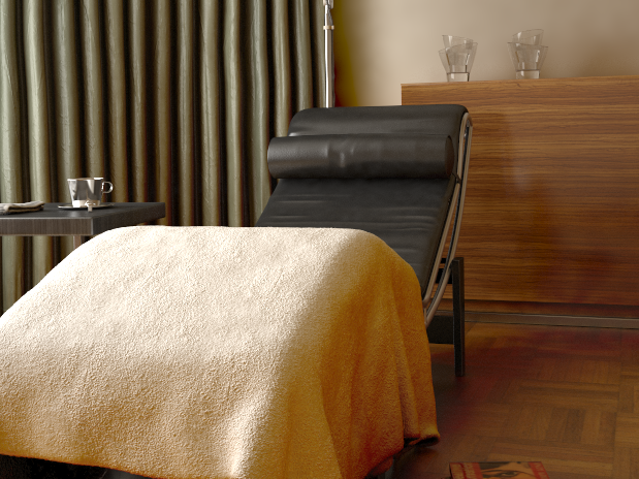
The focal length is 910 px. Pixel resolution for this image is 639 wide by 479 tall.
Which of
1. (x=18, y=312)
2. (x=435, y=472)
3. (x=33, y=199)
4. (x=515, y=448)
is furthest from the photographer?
(x=33, y=199)

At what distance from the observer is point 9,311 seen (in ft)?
5.47

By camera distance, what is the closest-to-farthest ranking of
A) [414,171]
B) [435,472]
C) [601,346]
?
[435,472]
[414,171]
[601,346]

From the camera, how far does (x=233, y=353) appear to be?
57.1 inches

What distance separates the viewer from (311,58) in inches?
145

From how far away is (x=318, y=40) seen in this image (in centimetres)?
370

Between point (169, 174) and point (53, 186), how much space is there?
444 millimetres

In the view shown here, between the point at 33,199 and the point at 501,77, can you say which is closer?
the point at 33,199

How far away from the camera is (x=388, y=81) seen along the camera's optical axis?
3870 millimetres

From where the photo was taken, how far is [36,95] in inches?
126

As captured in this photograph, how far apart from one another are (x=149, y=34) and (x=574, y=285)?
1.85 m

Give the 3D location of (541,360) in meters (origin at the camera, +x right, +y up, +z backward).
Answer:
(0.68, -0.37, -2.82)

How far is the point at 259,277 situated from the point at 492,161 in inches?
74.0

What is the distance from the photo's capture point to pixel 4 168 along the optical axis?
321 cm

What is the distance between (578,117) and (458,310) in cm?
100

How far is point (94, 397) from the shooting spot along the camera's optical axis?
148 cm

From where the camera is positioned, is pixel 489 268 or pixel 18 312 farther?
pixel 489 268

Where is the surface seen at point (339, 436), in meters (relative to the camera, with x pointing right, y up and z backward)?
(0.03, -0.33, -1.58)

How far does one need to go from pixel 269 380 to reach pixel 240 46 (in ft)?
8.06

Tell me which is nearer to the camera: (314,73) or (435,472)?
(435,472)

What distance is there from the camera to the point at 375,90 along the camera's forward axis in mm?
3895

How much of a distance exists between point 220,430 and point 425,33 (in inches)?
107

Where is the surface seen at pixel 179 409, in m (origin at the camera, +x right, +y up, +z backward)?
(-0.22, -0.26, -1.44)
